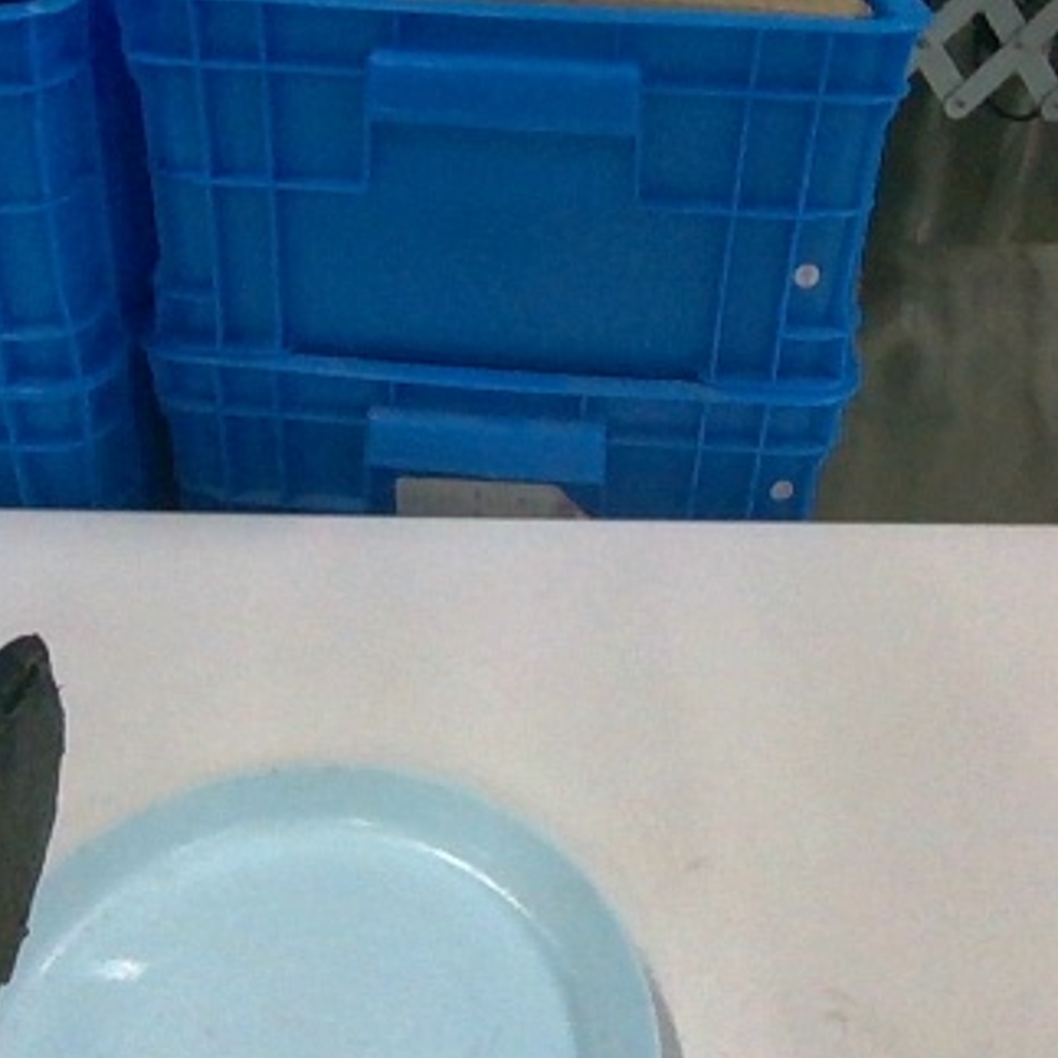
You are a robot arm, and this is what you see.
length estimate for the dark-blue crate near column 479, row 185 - 28.8 centimeters
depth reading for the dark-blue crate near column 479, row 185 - 52.2 centimeters
